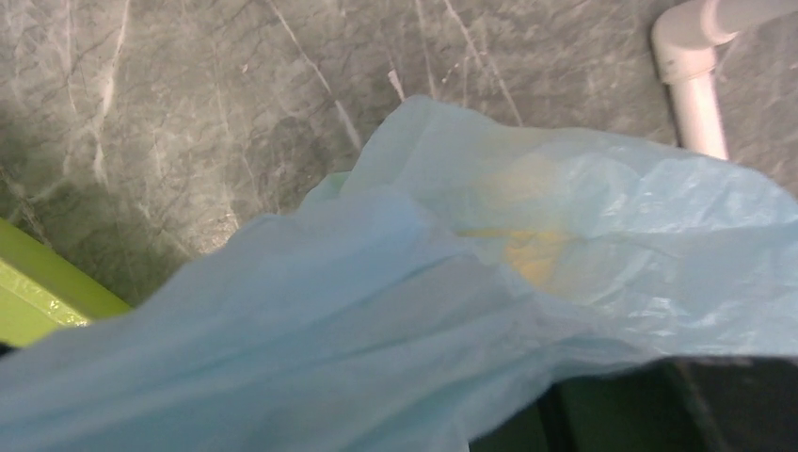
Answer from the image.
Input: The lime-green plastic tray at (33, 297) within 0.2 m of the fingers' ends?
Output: Yes.
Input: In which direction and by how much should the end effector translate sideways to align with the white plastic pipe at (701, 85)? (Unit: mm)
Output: right 222
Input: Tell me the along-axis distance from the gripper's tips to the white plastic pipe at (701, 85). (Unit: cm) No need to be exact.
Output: 18
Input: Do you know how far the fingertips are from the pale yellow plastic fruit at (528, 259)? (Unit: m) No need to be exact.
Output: 0.13
